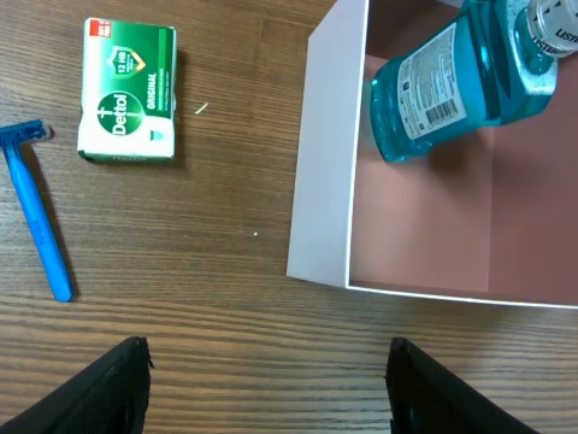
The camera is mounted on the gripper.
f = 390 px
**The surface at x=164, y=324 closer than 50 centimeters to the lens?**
Yes.

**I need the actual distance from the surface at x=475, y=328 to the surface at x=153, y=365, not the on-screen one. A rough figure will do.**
Straight-line distance, the surface at x=475, y=328 to the surface at x=153, y=365: 26 centimeters.

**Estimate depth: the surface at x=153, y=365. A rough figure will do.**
The range from the camera to the surface at x=153, y=365 is 25 centimeters.

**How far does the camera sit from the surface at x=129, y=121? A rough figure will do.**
Measured from the camera, the surface at x=129, y=121 is 24 centimeters away.

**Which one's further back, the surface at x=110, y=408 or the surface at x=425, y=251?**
Of the two, the surface at x=110, y=408 and the surface at x=425, y=251, the farther is the surface at x=425, y=251.

